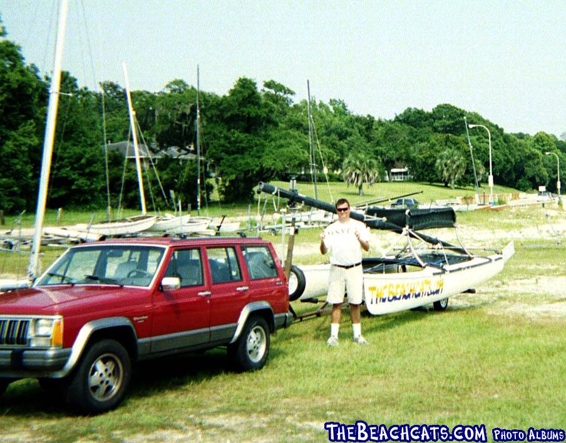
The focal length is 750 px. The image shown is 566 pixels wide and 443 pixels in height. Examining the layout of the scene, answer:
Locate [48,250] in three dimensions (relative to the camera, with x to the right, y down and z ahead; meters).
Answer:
(-10.31, 1.28, 33.03)

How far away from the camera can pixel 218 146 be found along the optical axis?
71.5 metres

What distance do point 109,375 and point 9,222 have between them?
46.0m

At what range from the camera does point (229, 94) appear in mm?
74688

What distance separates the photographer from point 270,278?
10.4 metres

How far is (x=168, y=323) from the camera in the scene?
27.9ft

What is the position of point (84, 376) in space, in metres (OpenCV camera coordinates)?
(-1.94, 1.52, 7.36)

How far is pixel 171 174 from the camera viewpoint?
72.1 metres

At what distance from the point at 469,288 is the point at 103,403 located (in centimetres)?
1003

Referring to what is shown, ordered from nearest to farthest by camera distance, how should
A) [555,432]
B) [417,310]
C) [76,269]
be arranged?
[555,432] → [76,269] → [417,310]

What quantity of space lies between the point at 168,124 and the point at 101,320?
66945 millimetres

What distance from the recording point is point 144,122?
77438mm

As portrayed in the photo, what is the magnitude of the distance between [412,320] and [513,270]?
921cm

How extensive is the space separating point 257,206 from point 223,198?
11.3ft

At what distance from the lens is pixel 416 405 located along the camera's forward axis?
7.82 m

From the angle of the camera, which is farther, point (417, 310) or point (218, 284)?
point (417, 310)

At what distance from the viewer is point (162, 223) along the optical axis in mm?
41500

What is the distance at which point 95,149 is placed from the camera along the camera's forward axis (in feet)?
237

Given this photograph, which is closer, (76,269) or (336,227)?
(76,269)

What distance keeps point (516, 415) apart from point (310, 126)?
48485 millimetres

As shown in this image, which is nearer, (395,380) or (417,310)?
(395,380)

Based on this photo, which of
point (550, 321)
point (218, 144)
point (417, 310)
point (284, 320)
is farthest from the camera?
point (218, 144)

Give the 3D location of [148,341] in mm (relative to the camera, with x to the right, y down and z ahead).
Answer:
(-1471, 1320, 8227)
